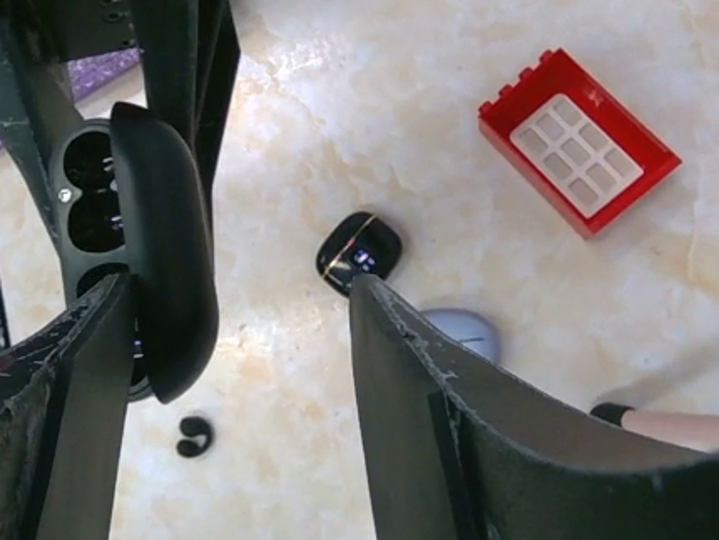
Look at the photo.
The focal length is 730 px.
Query: Suppose a hand presses on the camera-view right side of the black earbud located at [196, 430] and shoves it sideways; will the black earbud located at [196, 430] go toward the gripper or away from the gripper?
a: away from the gripper b: toward the gripper
Result: a
Query: A crop window starts centred on the image; to bring it closer to the red box located at [555, 124], should it slide left or right?
a: left b: right
Result: b
